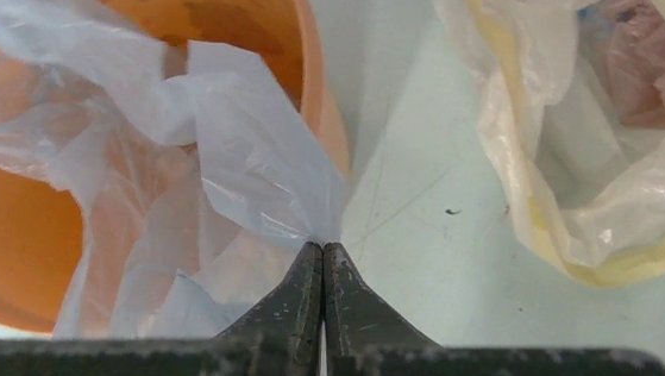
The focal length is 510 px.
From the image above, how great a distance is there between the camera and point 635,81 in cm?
41.7

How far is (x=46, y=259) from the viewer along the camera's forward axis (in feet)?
0.950

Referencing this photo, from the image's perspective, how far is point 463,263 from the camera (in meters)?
0.441

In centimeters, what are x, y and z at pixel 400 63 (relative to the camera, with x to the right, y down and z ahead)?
(6.2, -11.5, 47.5)

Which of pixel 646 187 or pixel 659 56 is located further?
pixel 659 56

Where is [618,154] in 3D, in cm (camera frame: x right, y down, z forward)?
(21.3, -2.5, 38.5)

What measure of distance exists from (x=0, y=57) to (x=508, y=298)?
394 millimetres

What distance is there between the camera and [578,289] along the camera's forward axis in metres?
0.422

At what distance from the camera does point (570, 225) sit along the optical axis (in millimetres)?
374

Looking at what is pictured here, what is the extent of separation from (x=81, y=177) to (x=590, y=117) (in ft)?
1.160

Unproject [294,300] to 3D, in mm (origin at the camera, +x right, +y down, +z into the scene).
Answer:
(-7, 21, 97)

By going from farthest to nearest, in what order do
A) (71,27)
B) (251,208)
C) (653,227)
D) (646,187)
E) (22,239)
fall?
(653,227), (646,187), (22,239), (71,27), (251,208)

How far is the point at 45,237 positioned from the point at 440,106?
0.330 m

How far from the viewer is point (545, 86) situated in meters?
0.346

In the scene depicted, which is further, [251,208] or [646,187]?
[646,187]

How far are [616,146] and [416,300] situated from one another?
0.650 ft

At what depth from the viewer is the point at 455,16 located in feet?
1.458

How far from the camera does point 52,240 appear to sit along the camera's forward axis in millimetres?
302

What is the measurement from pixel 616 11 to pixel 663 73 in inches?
2.94

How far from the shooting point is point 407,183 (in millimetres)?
458

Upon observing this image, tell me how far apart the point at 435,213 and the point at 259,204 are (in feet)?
0.978

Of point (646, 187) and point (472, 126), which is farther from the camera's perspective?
point (472, 126)

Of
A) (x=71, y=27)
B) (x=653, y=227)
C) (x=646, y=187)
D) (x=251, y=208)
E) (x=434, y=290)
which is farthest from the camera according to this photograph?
(x=434, y=290)
